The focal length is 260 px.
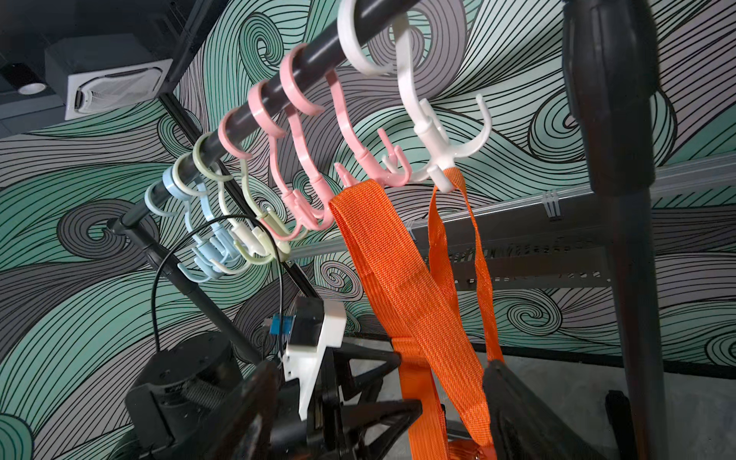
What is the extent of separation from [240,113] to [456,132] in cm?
37.9

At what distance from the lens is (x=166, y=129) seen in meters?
0.733

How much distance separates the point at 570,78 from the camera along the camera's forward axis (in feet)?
0.402

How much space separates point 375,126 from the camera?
53.5cm

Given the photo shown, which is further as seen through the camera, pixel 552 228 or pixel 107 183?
pixel 107 183

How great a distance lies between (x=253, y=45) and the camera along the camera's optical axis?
54.9 centimetres

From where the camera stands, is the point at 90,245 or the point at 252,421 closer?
the point at 252,421

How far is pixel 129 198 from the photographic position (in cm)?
65.4

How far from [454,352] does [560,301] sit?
49.1 centimetres

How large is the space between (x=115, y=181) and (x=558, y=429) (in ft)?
2.972

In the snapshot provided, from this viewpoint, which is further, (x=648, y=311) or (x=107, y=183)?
(x=107, y=183)

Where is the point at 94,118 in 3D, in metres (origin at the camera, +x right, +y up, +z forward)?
(-0.674, 0.242, 0.617)

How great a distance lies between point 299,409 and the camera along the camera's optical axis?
8.93 inches

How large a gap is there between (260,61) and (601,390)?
3.129 ft

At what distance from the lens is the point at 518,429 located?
0.074 meters

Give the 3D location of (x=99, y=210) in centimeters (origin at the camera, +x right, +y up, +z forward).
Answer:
(-65.0, 3.6, 60.8)

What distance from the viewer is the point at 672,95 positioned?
12.97 inches

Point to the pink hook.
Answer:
(349, 124)
